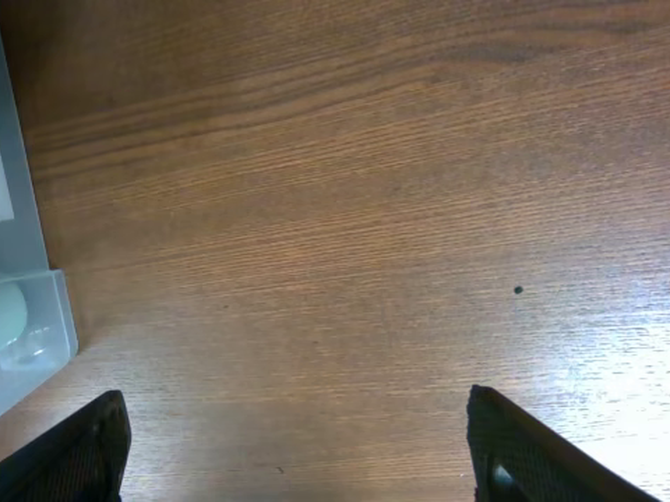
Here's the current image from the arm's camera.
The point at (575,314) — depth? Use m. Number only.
0.269
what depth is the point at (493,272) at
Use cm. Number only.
27.1
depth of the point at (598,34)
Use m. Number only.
0.244
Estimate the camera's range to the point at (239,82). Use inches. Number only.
10.6
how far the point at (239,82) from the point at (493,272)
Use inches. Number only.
7.4
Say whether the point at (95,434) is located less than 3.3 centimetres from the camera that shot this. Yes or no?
No
